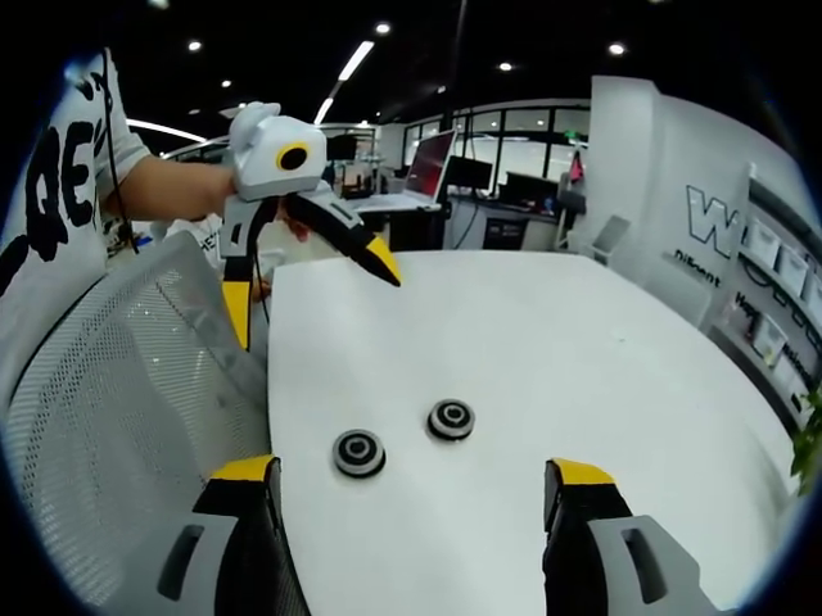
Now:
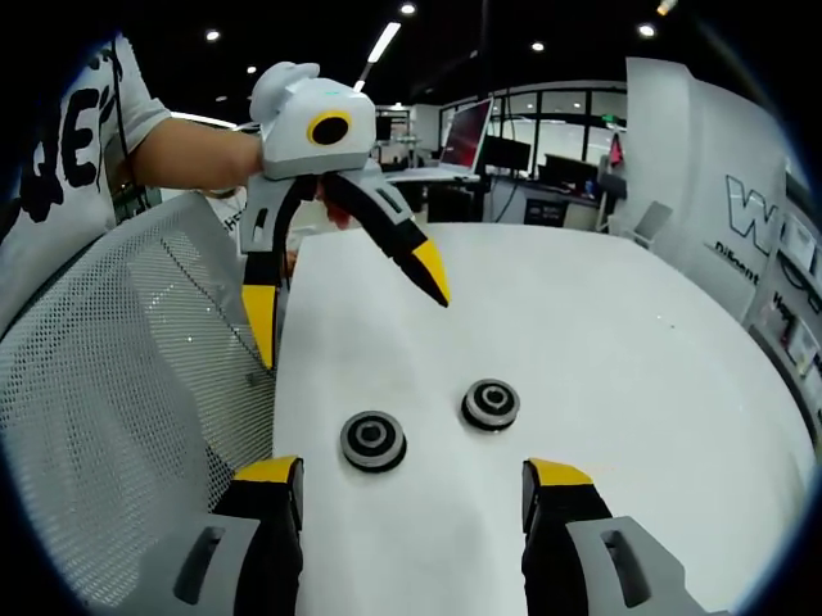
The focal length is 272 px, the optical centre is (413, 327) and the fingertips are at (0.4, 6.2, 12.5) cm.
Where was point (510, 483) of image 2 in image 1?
[473, 486]
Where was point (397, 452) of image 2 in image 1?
[378, 461]
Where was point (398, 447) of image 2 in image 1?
[379, 457]
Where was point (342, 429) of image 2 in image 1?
[333, 443]
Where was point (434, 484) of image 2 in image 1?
[409, 488]
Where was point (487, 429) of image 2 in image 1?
[449, 439]
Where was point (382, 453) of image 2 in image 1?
[366, 462]
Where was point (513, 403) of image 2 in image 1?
[469, 418]
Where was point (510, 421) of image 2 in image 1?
[468, 432]
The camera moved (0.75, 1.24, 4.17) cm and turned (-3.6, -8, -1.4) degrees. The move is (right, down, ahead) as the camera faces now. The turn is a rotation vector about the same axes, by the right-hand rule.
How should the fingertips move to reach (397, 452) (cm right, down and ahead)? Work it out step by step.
Same point in image 1: (378, 461)
Lens distortion: too large to triangulate
Estimated depth ~ 15.9 cm
Right of the camera ~ -1.0 cm
Down from the camera ~ 7.9 cm
Offset = (right, down, depth) - fingertips = (-1.0, 7.9, 15.9) - (0.4, 6.2, 12.5) = (-1.4, 1.7, 3.4) cm
Between the fingers? no
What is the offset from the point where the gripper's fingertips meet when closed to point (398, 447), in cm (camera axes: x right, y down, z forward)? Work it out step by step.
Same point in image 1: (379, 457)
Lens distortion: too large to triangulate
Estimated depth ~ 16.1 cm
Right of the camera ~ -0.9 cm
Down from the camera ~ 7.6 cm
Offset = (right, down, depth) - fingertips = (-0.9, 7.6, 16.1) - (0.4, 6.2, 12.5) = (-1.3, 1.4, 3.6) cm
Between the fingers? no
